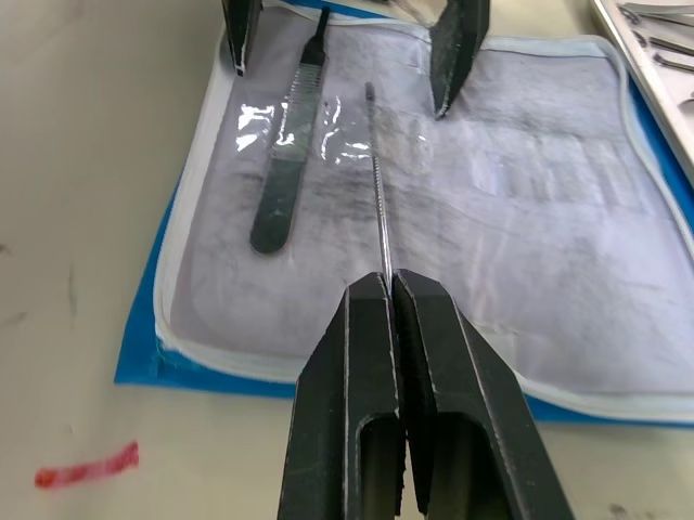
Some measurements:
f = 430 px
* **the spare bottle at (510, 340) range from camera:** not found
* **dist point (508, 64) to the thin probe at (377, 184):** 4 inches
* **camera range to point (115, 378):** 4 inches
